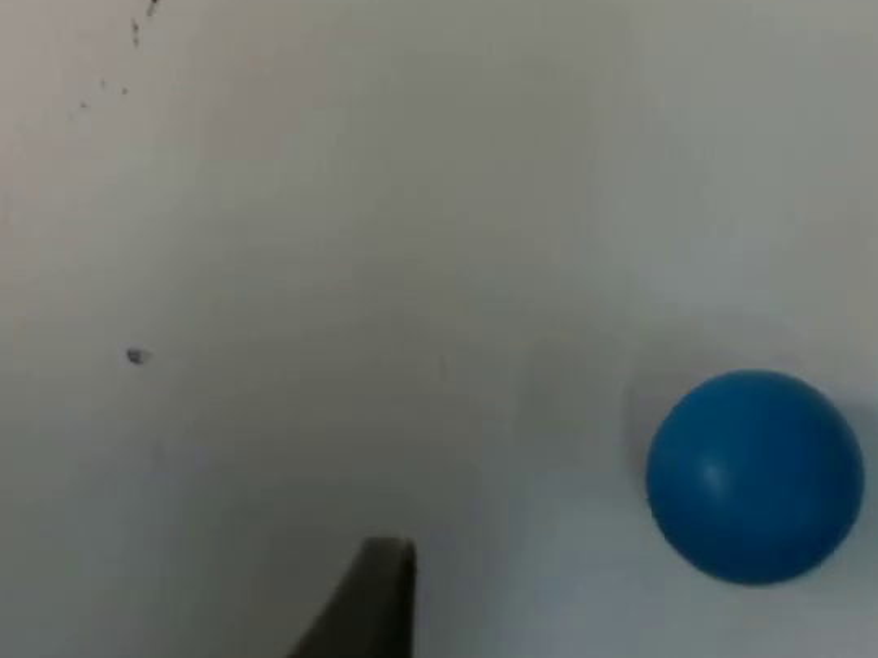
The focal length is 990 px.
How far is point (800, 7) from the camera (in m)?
0.23
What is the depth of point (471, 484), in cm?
23.6
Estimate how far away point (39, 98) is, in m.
0.23
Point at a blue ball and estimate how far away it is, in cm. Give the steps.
Location: (755, 458)
Endpoints: (679, 402), (830, 553)
Apparent span = √((830 − 679)² + (553 − 402)²) = 214 px
Actual span ≈ 4.1 cm
Depth = focal length × actual span / apparent span = 990 × 4.1 / 214 = 19.0 cm
